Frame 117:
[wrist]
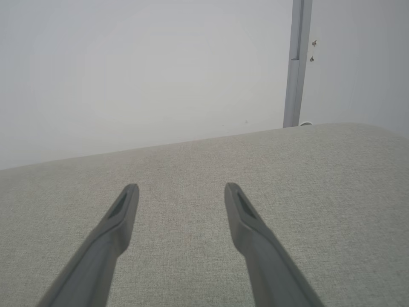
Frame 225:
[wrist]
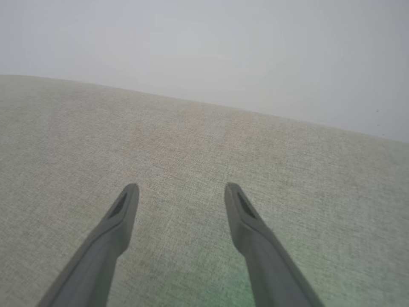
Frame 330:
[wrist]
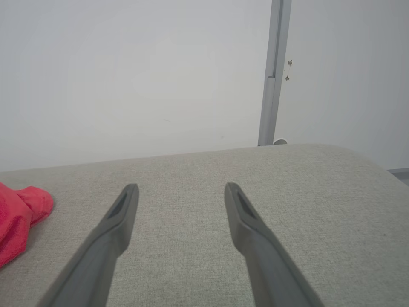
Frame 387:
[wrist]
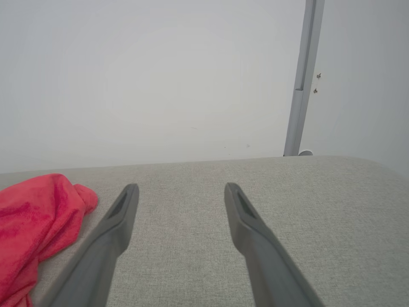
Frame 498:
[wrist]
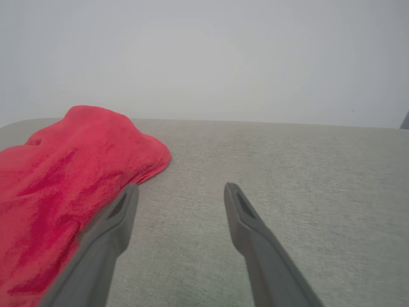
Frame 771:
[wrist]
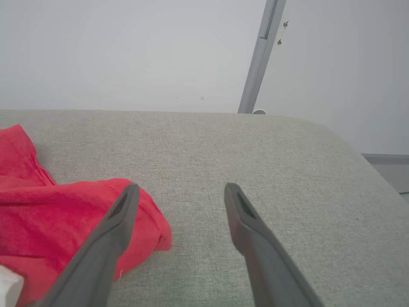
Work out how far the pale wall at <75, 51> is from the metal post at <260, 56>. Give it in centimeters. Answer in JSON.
{"value_cm": 45}
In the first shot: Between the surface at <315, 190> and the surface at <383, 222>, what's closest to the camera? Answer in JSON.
{"value": "surface at <383, 222>"}
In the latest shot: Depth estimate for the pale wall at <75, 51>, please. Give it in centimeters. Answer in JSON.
{"value_cm": 42}
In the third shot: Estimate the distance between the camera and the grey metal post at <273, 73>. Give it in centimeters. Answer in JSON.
{"value_cm": 59}
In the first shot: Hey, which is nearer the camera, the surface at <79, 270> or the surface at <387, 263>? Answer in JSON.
{"value": "surface at <79, 270>"}
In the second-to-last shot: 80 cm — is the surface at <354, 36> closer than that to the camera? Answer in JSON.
{"value": true}
